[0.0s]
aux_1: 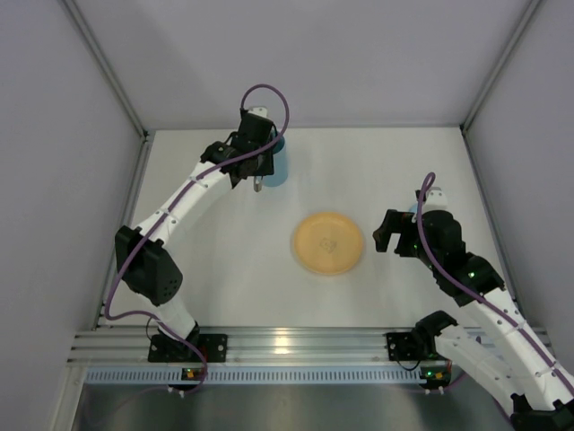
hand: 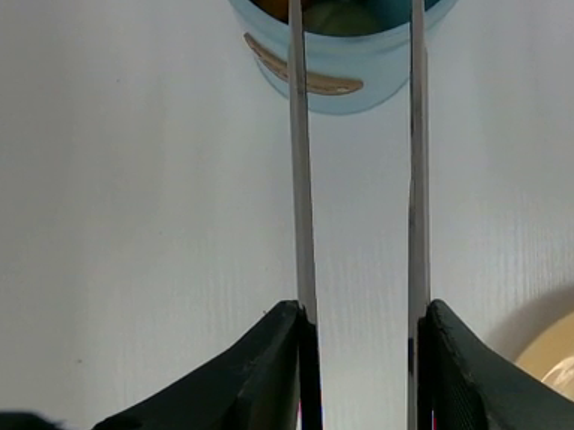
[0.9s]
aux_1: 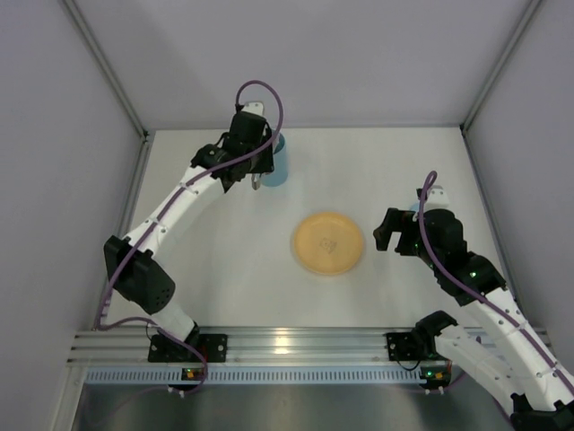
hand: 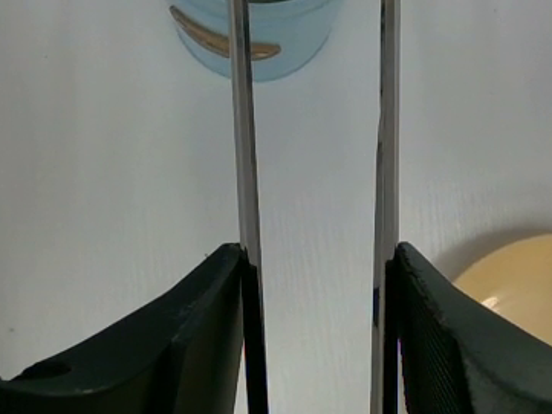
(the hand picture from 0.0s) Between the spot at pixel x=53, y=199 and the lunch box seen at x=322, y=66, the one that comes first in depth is the lunch box seen at x=322, y=66.
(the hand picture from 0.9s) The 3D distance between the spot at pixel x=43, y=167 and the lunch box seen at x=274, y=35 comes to 18.5 cm.
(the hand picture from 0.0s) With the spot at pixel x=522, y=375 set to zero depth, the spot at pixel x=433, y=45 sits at 25.8 cm.
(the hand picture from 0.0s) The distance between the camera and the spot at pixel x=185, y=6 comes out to 36.1 cm.
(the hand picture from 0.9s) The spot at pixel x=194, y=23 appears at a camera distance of 27.7 cm.
